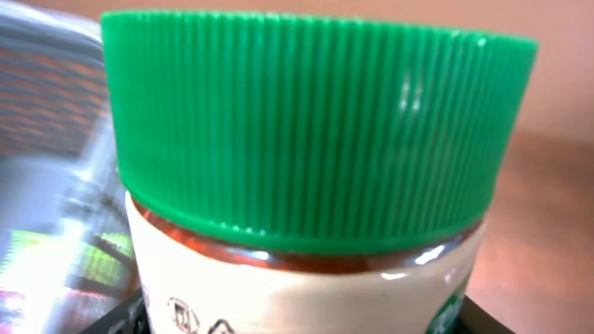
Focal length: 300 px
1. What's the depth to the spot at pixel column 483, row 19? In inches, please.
19.8in
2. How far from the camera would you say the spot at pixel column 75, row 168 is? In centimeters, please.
45.9cm
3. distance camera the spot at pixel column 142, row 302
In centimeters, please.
6.5cm
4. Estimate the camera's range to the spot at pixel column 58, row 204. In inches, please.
16.8in
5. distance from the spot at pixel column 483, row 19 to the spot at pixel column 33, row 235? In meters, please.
0.758m
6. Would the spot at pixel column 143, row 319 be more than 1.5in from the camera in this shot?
yes
